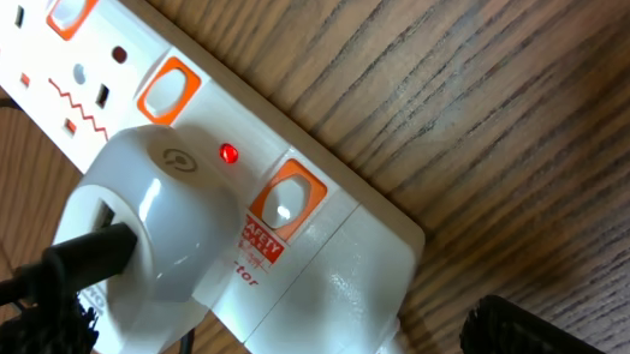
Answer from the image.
What's the camera's distance to pixel (149, 91) in mm?
Answer: around 124 mm
Range to pixel (182, 45) in mm?
Answer: around 128 mm
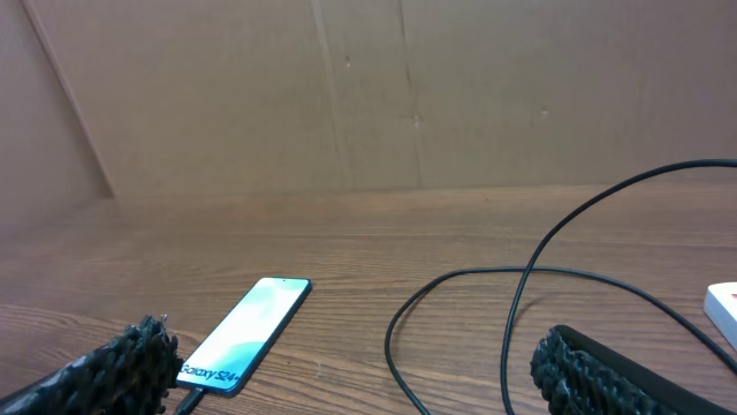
What's the camera's distance to pixel (160, 187) in mm?
Answer: around 890 mm
Range to pixel (612, 197) in mm?
Answer: around 508 mm
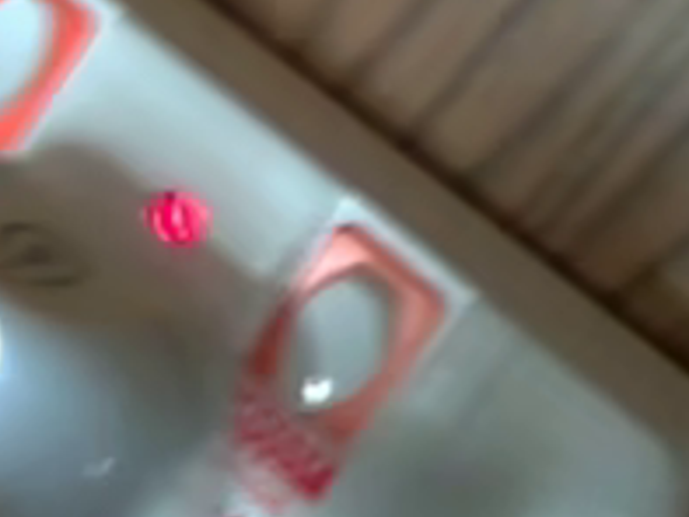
What's the camera's distance to pixel (557, 239) in mm?
Answer: around 135 mm
Range to pixel (267, 511) in mm?
Answer: around 135 mm
